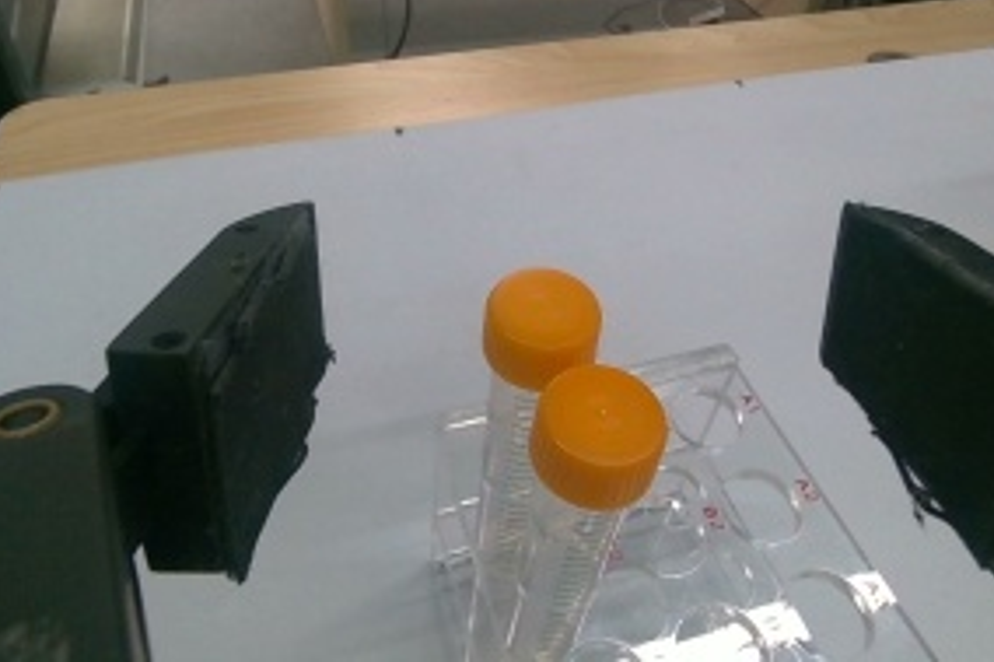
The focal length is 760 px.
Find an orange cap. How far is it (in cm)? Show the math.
Location: (596, 443)
Opposite edges: (576, 501), (619, 371)
Size in pixels = sqrt((619 - 576)^2 + (501 - 371)^2) = 137 px
Actual size: about 2.1 cm
Distance = focal length * actual size / size in pixels = 760 * 2.1 / 137 = 11.6 cm
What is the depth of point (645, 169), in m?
0.370
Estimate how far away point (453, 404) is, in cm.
26.2
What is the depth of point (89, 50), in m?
1.729
